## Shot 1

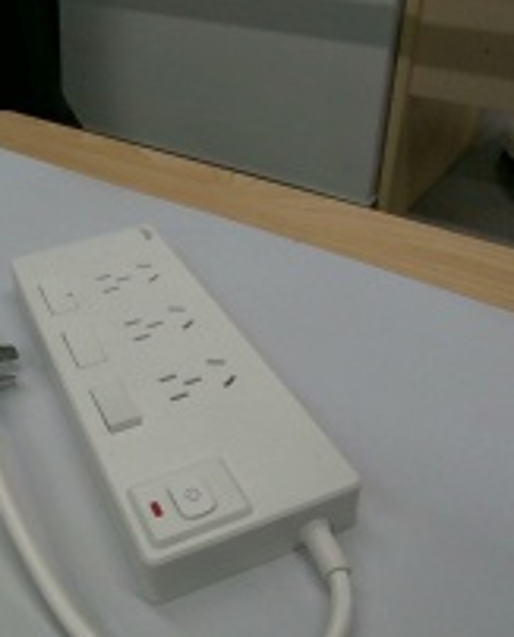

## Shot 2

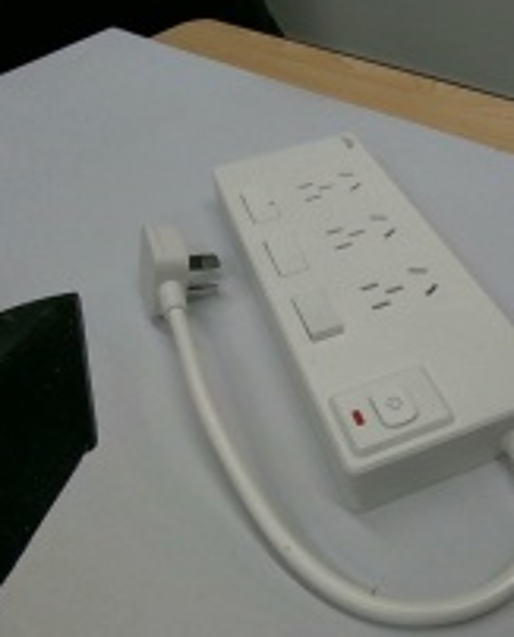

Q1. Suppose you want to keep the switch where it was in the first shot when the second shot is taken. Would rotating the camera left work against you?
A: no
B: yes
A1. B

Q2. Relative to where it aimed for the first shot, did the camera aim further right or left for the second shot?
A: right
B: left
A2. B

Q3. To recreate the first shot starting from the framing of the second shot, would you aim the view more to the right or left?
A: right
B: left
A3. A

